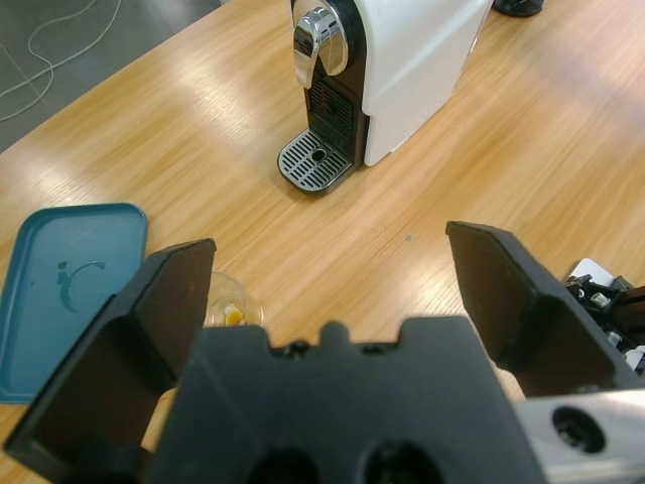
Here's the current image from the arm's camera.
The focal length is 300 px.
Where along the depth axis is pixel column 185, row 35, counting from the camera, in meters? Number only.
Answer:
0.499
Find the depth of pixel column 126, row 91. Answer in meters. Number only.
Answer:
0.462
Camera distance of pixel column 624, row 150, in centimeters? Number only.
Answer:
41.4
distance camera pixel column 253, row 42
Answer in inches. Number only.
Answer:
19.3
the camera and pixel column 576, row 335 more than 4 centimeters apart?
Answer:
yes
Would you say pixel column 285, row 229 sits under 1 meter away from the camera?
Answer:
yes
